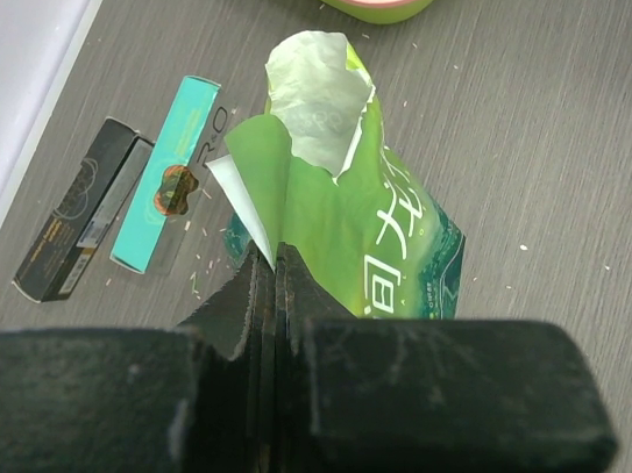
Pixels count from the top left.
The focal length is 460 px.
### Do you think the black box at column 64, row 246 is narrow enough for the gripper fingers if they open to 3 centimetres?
No

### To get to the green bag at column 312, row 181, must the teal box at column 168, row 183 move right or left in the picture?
Right

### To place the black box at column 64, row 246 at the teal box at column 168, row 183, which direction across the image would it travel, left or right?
Right

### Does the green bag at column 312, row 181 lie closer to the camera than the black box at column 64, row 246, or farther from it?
Closer

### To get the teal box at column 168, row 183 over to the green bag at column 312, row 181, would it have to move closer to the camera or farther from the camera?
Closer

